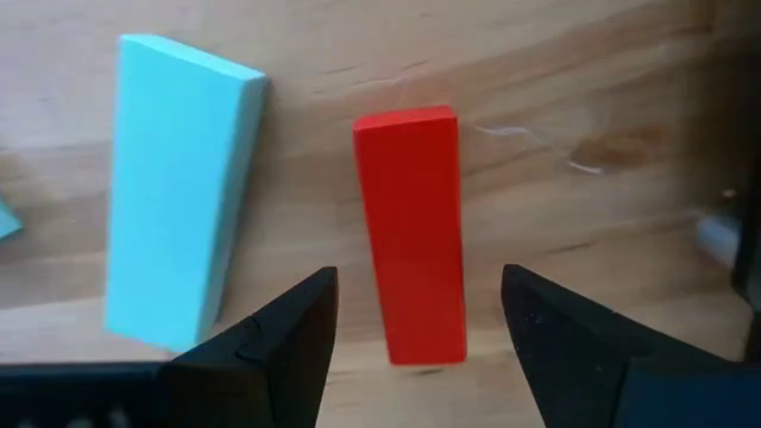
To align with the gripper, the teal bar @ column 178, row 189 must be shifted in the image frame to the right.
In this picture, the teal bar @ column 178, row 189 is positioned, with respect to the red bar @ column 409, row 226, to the left.
